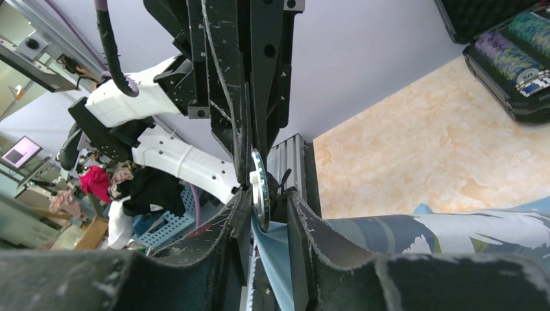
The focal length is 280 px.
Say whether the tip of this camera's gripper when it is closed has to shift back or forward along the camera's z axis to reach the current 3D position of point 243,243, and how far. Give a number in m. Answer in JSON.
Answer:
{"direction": "back", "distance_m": 0.039}

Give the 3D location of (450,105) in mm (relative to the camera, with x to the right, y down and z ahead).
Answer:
(330, -98, 523)

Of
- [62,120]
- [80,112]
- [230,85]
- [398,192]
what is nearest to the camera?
[230,85]

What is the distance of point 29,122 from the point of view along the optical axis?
9.687 feet

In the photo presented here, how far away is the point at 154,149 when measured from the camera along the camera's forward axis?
474 mm

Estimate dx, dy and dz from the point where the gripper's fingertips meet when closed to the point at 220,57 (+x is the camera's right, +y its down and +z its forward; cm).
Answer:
(-2.9, -8.0, 1.9)

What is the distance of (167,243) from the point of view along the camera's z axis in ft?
2.729

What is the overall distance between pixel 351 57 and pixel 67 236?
4.809 meters

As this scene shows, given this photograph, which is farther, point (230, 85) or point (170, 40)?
point (170, 40)

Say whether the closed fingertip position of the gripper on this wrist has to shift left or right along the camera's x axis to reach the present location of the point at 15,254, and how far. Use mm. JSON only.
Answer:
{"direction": "left", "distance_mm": 27}

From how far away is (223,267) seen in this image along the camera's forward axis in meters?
0.071

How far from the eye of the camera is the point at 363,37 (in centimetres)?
63.1

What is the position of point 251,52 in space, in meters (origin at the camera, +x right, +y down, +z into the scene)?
(-0.014, -0.063, 0.169)

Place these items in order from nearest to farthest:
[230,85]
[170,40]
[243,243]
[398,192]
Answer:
1. [243,243]
2. [230,85]
3. [398,192]
4. [170,40]

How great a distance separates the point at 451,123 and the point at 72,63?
858mm

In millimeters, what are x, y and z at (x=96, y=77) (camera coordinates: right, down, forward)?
(-451, -202, 700)

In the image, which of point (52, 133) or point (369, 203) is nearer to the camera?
point (369, 203)

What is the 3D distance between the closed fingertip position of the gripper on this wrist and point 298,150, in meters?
0.600

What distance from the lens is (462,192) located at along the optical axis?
40.1 centimetres

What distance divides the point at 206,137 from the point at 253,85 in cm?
68.2

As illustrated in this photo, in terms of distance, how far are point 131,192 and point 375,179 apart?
0.607 metres

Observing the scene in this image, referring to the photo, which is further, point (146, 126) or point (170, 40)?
point (170, 40)

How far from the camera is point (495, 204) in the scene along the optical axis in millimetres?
363

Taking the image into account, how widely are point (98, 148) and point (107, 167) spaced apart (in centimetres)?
246.2

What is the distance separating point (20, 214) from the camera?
4253 millimetres

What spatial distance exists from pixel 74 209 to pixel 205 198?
288.1 cm

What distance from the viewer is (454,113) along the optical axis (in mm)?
503
